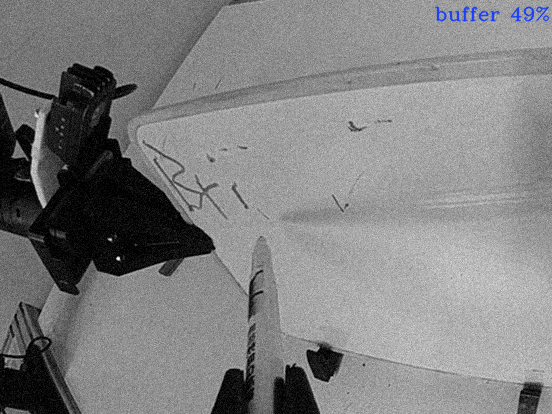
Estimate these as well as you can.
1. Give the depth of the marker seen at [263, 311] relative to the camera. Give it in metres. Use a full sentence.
Seen from the camera, the marker seen at [263, 311] lies at a depth of 0.120 meters.
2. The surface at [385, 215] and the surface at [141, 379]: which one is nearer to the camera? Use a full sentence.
Looking at the surface at [385, 215] and the surface at [141, 379], the camera sits closer to the surface at [385, 215].
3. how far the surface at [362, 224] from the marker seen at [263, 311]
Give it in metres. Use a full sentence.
Between the surface at [362, 224] and the marker seen at [263, 311], the distance is 0.059 meters.
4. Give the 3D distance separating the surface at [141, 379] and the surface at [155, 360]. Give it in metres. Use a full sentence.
Measured in 3D, the distance from the surface at [141, 379] to the surface at [155, 360] is 0.033 meters.
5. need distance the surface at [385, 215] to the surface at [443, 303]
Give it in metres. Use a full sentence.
The distance separating the surface at [385, 215] and the surface at [443, 303] is roughly 0.062 meters.
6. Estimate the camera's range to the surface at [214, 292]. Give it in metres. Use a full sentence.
The surface at [214, 292] sits 0.393 meters from the camera.
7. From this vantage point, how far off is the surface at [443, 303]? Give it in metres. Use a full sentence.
The depth at the surface at [443, 303] is 0.168 meters.
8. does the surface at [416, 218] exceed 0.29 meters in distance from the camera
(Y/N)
N
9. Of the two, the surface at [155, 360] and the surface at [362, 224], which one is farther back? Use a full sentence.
Out of the surface at [155, 360] and the surface at [362, 224], the one further from the camera is the surface at [155, 360].
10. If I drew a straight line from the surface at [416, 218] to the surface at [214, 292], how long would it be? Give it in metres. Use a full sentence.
The straight-line distance between the surface at [416, 218] and the surface at [214, 292] is 0.293 meters.
